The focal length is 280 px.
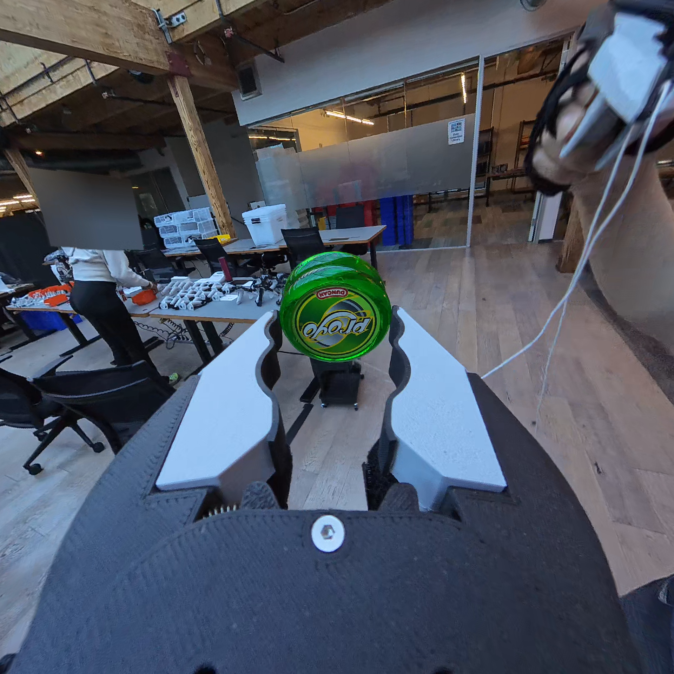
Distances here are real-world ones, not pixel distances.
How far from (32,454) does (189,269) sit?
309.2 centimetres

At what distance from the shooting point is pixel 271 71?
443.9cm

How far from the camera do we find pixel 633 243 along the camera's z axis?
0.27 m

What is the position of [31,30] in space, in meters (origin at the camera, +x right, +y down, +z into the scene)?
(-2.691, -2.703, 2.493)

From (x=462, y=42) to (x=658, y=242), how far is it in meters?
5.01

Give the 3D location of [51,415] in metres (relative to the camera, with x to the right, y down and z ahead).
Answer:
(-1.864, 0.510, 1.846)

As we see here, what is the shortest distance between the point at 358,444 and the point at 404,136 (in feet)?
15.02

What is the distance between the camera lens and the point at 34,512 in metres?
1.67

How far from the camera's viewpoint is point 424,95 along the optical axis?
400.3cm

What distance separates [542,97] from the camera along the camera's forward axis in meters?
4.61

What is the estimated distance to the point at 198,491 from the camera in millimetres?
61

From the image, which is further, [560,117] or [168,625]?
[560,117]

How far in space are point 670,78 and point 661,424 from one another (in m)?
2.20

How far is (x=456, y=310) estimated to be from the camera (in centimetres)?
296.2

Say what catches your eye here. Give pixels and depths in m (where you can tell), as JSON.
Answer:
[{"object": "green yoyo", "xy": [335, 308], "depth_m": 0.134}, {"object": "white string", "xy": [569, 291]}, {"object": "wooden floor", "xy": [474, 328], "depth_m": 2.614}]

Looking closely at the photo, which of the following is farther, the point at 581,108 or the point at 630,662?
the point at 581,108

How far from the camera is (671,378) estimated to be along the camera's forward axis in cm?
177.3

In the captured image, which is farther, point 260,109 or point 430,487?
point 260,109
